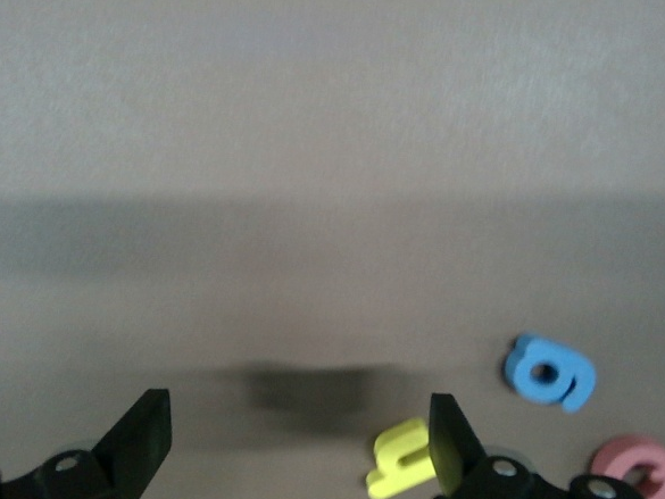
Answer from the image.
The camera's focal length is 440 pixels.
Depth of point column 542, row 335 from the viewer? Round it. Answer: The camera sees point column 542, row 335 at a depth of 7 inches.
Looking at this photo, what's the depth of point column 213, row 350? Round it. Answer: As far as I can tell, point column 213, row 350 is 7 inches from the camera.
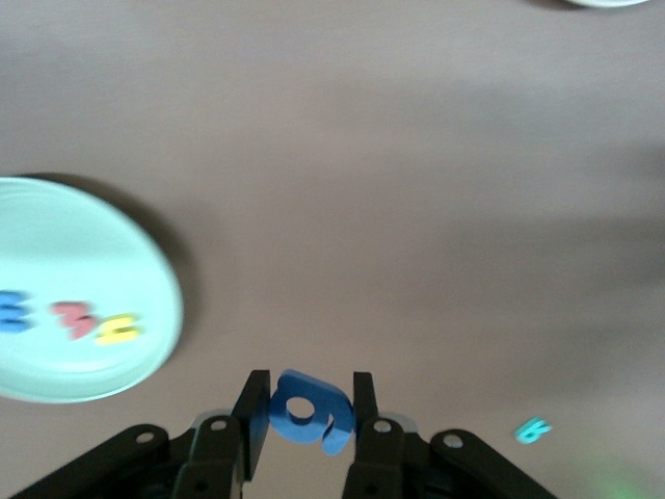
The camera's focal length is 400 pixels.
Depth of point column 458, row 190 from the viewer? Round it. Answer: The camera sees point column 458, row 190 at a depth of 13 inches.
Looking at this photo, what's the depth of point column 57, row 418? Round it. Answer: As far as I can tell, point column 57, row 418 is 15 inches from the camera.
